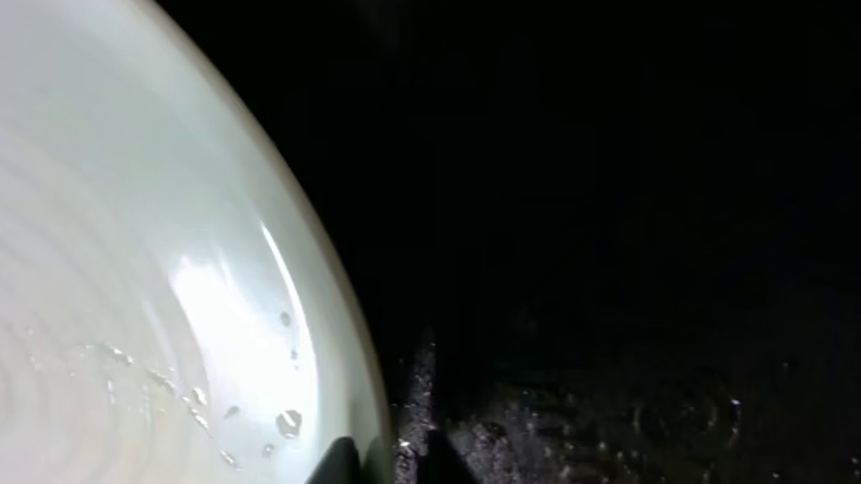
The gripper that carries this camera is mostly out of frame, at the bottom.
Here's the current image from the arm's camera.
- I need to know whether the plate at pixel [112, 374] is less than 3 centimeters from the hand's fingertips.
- no
